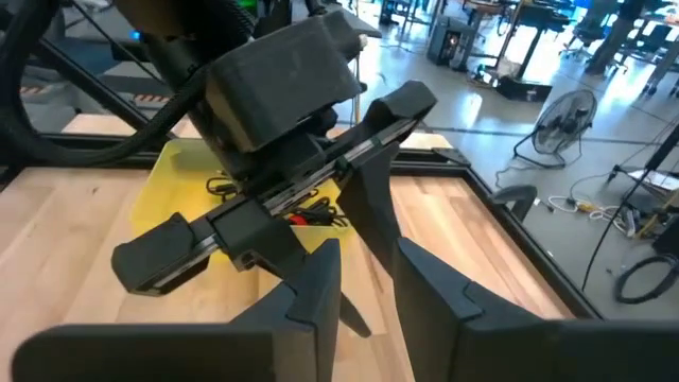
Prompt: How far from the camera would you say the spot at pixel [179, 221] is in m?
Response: Approximately 0.147 m.

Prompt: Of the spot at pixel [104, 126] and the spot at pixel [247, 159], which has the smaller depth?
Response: The spot at pixel [247, 159].

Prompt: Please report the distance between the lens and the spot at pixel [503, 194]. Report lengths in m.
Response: Approximately 0.579 m.

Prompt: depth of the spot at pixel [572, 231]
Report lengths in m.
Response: Approximately 2.056 m.

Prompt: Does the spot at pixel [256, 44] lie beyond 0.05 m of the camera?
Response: Yes.

